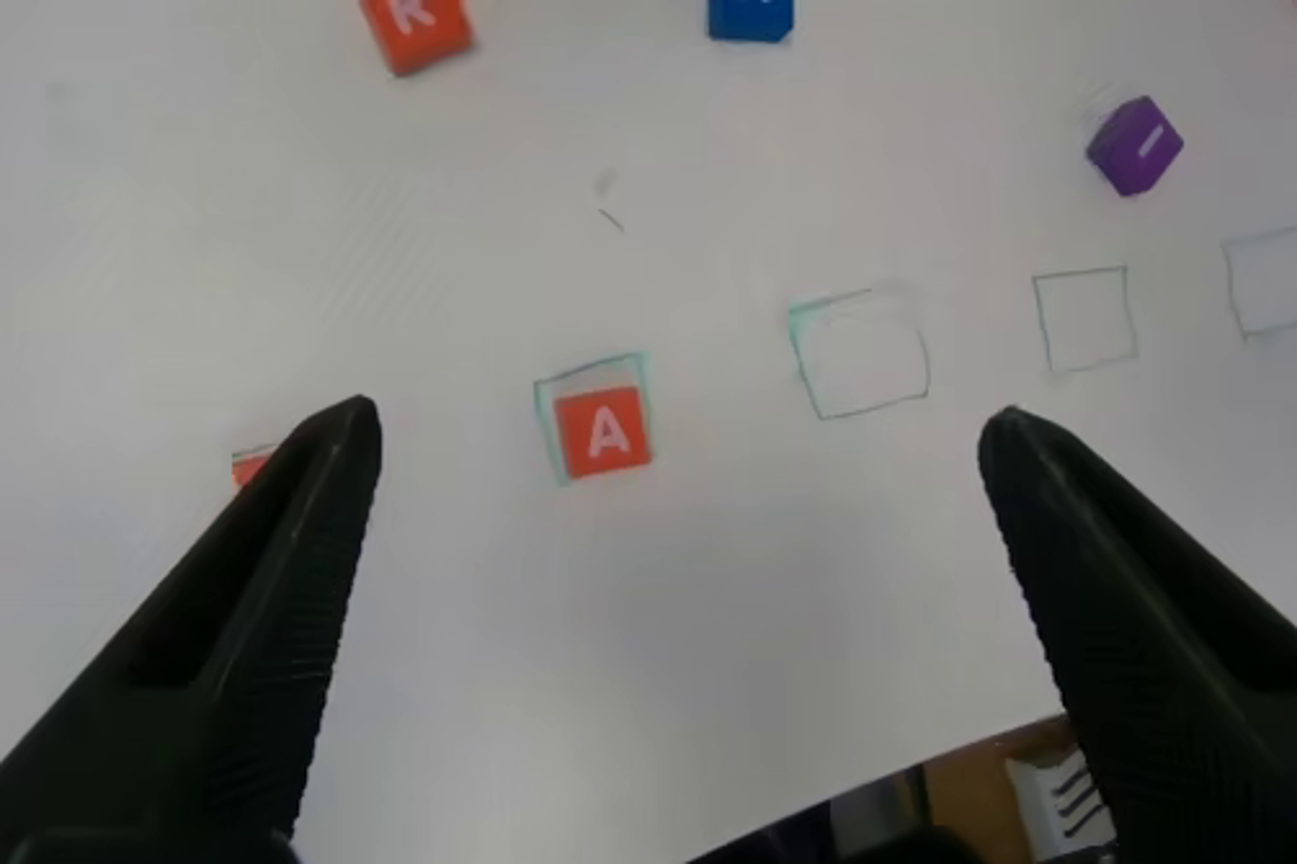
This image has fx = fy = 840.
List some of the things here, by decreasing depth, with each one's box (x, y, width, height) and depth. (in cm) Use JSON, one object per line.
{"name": "purple letter cube", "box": [1088, 98, 96, 98], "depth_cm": 36.0}
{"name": "red letter cube", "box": [554, 387, 98, 93], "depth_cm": 30.8}

